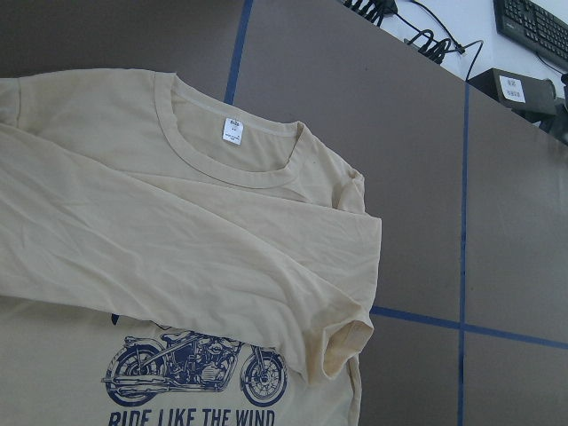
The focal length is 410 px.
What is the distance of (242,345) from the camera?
408mm

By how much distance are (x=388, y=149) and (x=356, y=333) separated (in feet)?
0.844

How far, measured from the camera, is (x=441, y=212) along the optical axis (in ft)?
1.978

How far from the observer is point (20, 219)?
0.325m

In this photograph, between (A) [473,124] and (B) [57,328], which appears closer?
(B) [57,328]

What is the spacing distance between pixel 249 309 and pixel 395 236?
235mm

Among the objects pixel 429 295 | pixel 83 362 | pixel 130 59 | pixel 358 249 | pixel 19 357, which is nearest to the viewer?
pixel 19 357

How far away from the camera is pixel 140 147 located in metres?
0.387

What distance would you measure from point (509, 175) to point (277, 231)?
19.25 inches

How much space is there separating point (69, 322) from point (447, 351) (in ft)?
1.524

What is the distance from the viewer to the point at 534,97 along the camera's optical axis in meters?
0.898

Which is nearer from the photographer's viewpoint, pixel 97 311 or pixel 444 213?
pixel 97 311

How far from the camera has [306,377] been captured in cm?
43.1

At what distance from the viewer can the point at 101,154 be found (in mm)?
368

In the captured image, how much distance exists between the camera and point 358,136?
1.782 feet

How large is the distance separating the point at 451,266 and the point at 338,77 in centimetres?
30.9

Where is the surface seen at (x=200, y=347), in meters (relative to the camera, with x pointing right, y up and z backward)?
(-0.079, -0.123, -0.386)

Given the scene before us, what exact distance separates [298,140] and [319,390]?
0.279 meters

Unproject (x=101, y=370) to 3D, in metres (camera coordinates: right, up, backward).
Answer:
(-0.150, -0.128, -0.339)

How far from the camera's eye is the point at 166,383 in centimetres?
36.4

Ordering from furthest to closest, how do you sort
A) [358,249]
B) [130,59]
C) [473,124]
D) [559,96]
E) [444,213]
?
[559,96] > [473,124] > [444,213] > [358,249] > [130,59]

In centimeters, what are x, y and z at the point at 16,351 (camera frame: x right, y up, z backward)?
(-20.3, -10.4, -31.1)

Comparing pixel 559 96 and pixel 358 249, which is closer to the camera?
pixel 358 249
